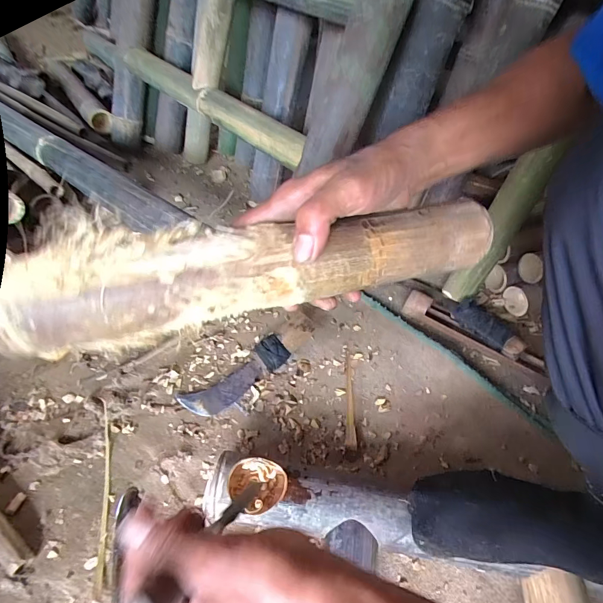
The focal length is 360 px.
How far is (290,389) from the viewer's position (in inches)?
22.62

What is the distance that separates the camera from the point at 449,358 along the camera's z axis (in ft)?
1.966

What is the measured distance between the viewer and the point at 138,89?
84.8 cm

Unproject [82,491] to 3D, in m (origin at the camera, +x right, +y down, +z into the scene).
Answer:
(-0.285, 0.246, 0.470)

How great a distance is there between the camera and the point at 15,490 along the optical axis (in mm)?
460

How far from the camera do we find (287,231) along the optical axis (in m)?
0.261

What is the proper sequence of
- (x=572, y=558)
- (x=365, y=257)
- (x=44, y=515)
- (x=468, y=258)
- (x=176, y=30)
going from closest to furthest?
1. (x=365, y=257)
2. (x=468, y=258)
3. (x=572, y=558)
4. (x=44, y=515)
5. (x=176, y=30)

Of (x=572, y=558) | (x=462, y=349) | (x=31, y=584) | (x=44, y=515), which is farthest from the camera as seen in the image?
(x=462, y=349)

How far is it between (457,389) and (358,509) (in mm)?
267

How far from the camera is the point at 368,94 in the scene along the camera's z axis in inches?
21.22

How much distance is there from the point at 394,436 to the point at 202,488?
0.278 m

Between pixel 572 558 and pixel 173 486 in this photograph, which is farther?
pixel 173 486

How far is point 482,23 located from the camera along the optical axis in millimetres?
568

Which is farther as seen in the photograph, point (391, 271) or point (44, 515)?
point (44, 515)

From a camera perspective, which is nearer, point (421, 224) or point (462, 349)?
point (421, 224)

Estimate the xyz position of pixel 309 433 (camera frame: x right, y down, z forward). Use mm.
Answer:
(11, 195, 532)

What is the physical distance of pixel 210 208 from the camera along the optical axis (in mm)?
849

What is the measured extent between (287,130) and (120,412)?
515mm

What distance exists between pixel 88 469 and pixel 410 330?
0.527 metres

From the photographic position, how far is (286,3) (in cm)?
58.7

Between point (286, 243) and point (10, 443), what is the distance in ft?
1.713

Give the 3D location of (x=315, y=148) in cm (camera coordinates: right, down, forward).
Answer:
(2.1, -23.7, 55.9)

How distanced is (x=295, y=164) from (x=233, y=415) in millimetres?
413
